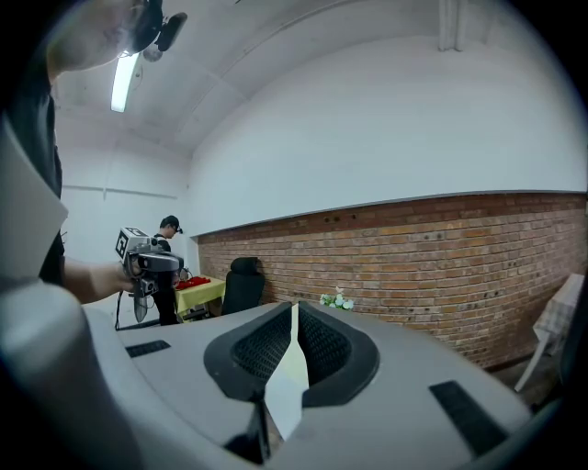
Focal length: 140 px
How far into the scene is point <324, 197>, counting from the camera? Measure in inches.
approx. 34.3 in

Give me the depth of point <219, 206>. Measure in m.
approx. 1.552 m

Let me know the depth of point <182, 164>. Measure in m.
approx. 2.112 m

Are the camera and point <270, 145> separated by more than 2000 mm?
no

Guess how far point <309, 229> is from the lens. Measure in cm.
approx. 108.9 cm

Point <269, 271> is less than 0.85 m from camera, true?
no

